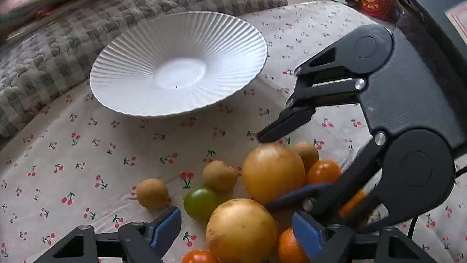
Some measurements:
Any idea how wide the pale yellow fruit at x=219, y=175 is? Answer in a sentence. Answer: A gripper closing on the pale yellow fruit at x=219, y=175 needs an opening of about 2.9cm.
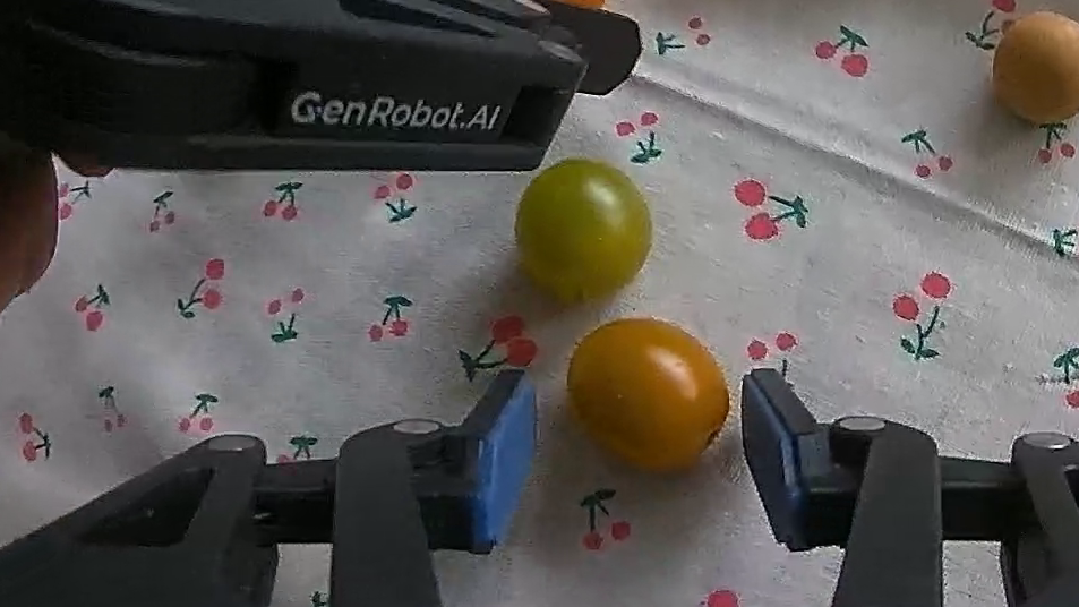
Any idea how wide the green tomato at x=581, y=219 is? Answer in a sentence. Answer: A gripper closing on the green tomato at x=581, y=219 needs an opening of about 2.8cm.
